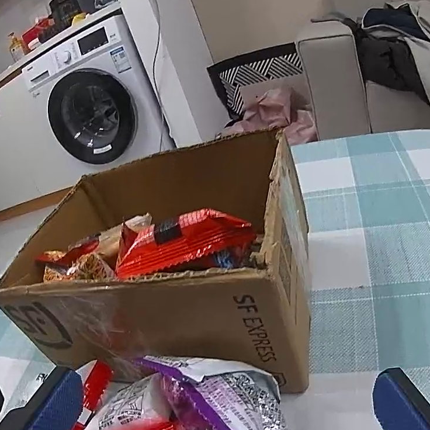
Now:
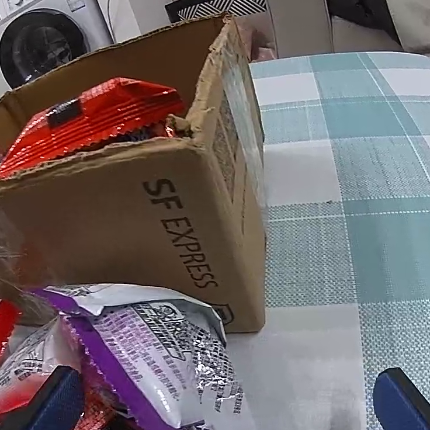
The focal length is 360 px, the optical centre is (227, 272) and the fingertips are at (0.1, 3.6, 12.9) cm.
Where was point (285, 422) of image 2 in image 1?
out of view
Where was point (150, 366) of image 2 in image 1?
[236, 415]
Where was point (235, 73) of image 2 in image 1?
[288, 190]
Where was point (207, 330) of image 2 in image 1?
[267, 392]
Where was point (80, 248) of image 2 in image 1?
[176, 330]
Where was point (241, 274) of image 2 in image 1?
[294, 354]
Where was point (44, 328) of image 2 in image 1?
[136, 385]
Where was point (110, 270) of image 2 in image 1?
[198, 346]
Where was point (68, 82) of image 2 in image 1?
[141, 175]
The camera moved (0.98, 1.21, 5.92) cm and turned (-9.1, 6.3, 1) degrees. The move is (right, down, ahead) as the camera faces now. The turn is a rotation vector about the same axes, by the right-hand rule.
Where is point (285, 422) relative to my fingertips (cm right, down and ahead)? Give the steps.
Same point in image 1: out of view, so can't triangulate
Estimated depth ~ 14.6 cm
Right of the camera ~ 2.5 cm
Down from the camera ~ 6.6 cm
Offset = (right, down, depth) - fingertips = (2.5, 6.6, 14.6) - (0.1, 3.6, 12.9) = (2.4, 3.0, 1.7) cm
Would the fingertips close on that exact spot? no
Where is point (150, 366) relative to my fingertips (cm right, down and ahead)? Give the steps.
Same point in image 1: (236, 415)
Lens distortion: small
Without the rotation = (236, 415) rotated by (9.1, -6.3, -1) degrees = (199, 353)
Parallax in x = 199 - 150 = 49 px
Pixels from centre = 199 - 227 = -28 px
Depth = (focal length * move right - pixels from centre * move ahead) / parallax = (360 * 0.98 - (-28) * 5.92) / 49 = (352.8 - (-165.76)) / 49 = 518.56 / 49 = 10.6 cm
Right of the camera ~ -2.4 cm
Down from the camera ~ 2.9 cm
Offset = (right, down, depth) - fingertips = (-2.4, 2.9, 10.6) - (0.1, 3.6, 12.9) = (-2.5, -0.7, -2.3) cm
Would the fingertips close on that exact spot? maybe
